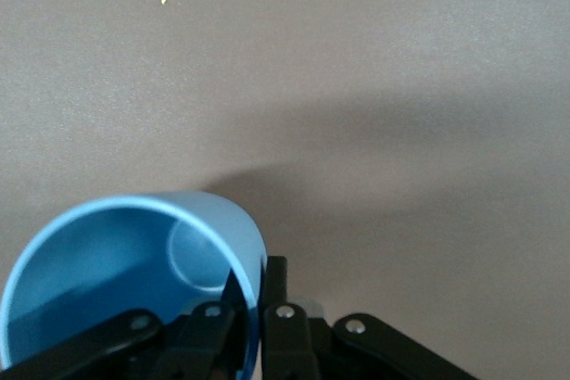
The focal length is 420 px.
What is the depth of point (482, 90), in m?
0.233
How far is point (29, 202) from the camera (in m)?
0.216
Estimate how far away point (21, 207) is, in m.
0.216
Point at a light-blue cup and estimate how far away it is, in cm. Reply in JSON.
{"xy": [157, 253], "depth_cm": 20.3}
